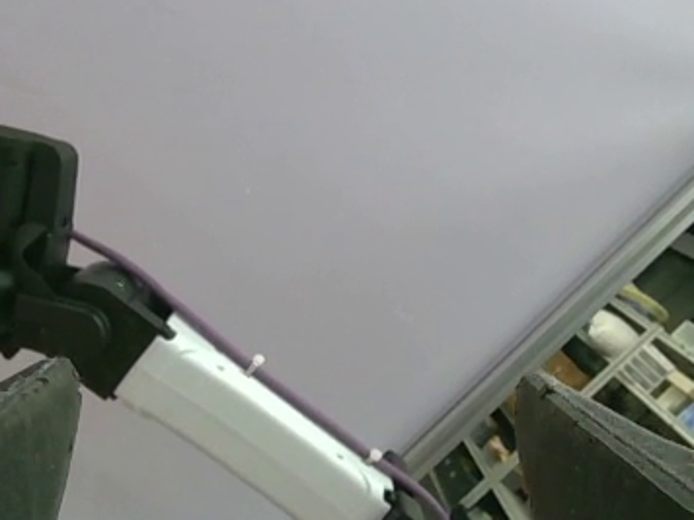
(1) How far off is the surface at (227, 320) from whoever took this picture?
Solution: 78.2 cm
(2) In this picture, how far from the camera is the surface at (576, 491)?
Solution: 11.5 cm
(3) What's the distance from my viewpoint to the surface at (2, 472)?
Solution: 10.8 cm
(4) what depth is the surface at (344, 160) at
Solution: 75.3 cm
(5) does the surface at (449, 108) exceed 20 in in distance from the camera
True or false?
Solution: true
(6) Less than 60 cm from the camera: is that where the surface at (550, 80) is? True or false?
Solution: false
